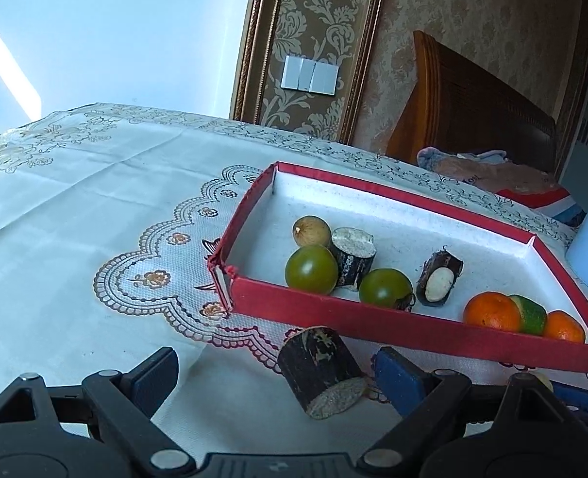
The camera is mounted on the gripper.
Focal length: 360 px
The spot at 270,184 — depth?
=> About 34.7 cm from the camera.
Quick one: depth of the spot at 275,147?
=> Roughly 52.6 cm from the viewpoint.
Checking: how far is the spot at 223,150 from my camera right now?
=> Maybe 47.1 cm.
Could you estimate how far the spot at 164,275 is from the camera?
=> Looks like 22.9 cm.
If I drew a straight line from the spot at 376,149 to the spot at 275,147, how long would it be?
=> Best guess: 84.4 cm.
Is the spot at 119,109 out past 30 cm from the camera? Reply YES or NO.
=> YES
